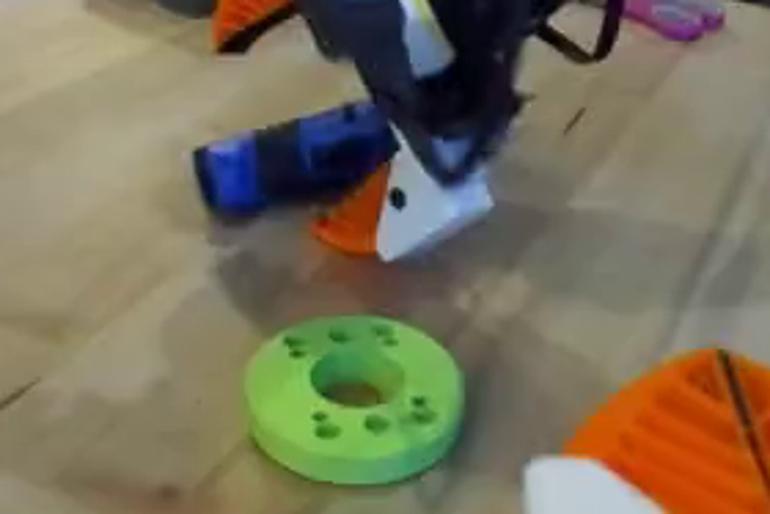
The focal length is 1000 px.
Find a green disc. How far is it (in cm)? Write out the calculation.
Location: (356, 380)
Edges: (246, 399), (463, 399)
Apparent size = 463 - 246 = 217 px
True size ≈ 8.6 cm
Distance = focal length * true size / apparent size = 1000 * 8.6 / 217 = 39.6 cm
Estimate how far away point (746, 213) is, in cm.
60.2
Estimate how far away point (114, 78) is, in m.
0.644
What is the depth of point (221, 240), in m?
0.510
